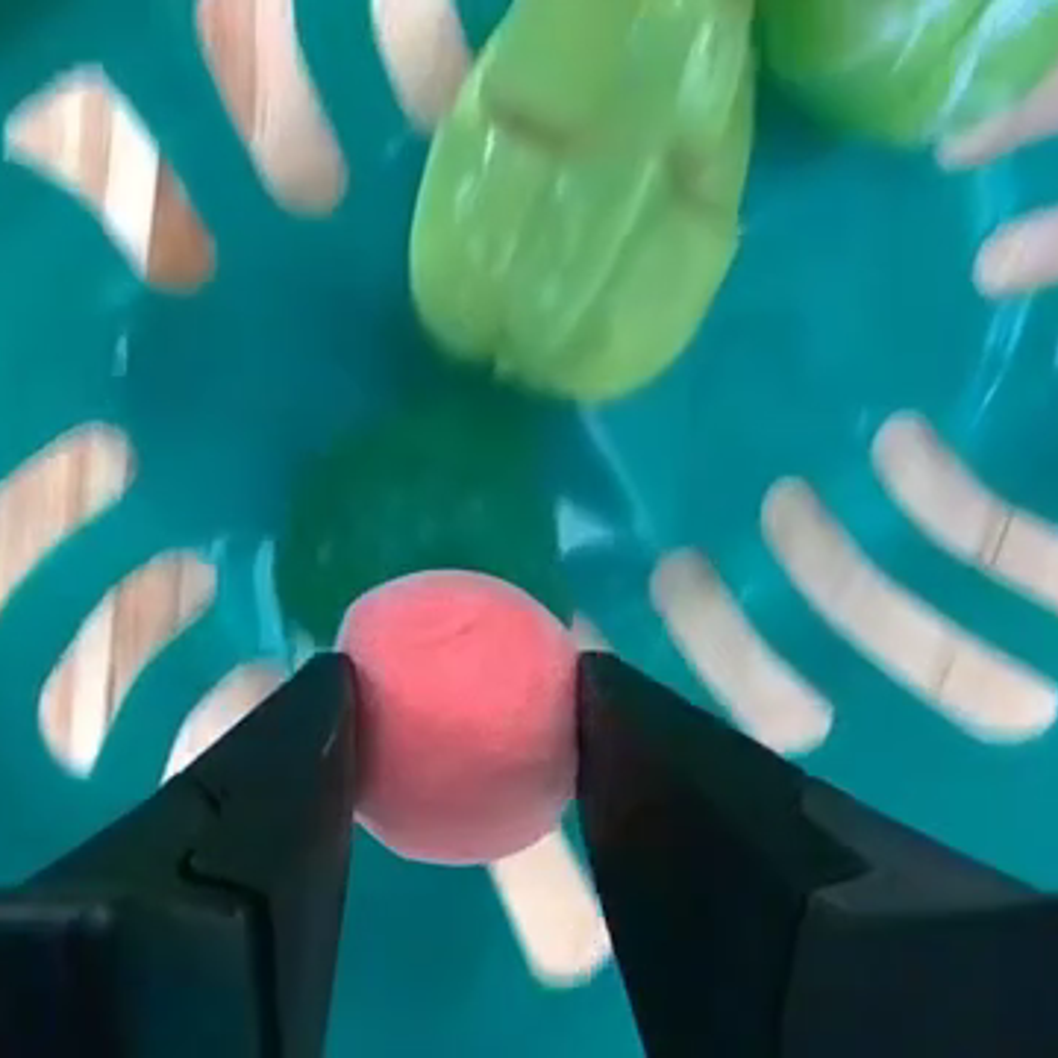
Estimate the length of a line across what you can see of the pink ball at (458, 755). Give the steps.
True size ≈ 3.2 cm
Edge pixels: (458, 571), (458, 865)
Size in pixels = 865 − 571 = 294 px
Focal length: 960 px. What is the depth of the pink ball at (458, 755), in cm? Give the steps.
Depth = focal length × true size ÷ size in pixels = 960 × 3.2 ÷ 294 = 10.4 cm
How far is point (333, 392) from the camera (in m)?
0.175
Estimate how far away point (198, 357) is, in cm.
17.0
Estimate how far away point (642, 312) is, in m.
0.139
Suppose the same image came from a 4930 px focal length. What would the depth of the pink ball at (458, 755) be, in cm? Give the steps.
Depth = focal length × true size ÷ size in pixels = 4930 × 3.2 ÷ 294 = 53.7 cm
